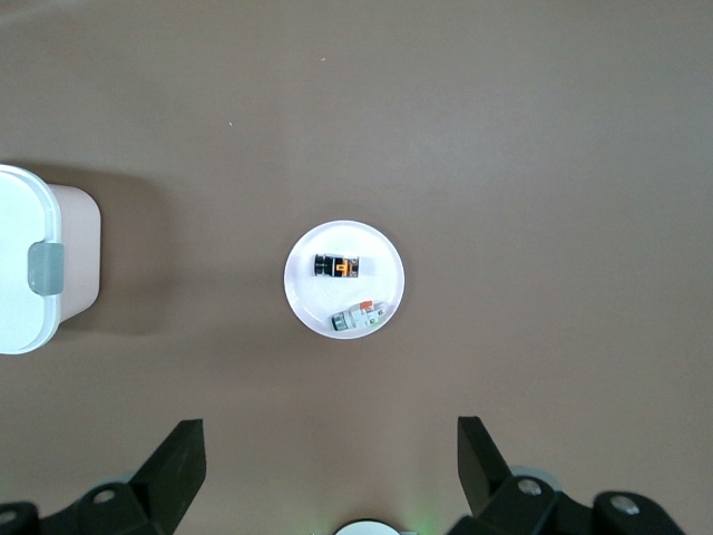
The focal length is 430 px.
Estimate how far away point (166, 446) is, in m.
0.13
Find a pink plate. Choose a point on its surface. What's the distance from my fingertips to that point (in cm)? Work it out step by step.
Where the fingertips would meet: at (330, 426), depth ≈ 16.4 cm
Pink plate: at (303, 299), depth ≈ 67.8 cm
Forward = object depth − fingertip depth = 67.8 − 16.4 = 51.4 cm
Right of the fingertips ≈ -7.6 cm
Down from the fingertips ≈ -1.3 cm
Distance = √(forward² + right² + down²) = √(51.4² + (-7.6)² + (-1.3)²) = 52.0 cm
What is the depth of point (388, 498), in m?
0.74
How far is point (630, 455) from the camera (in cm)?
71.9
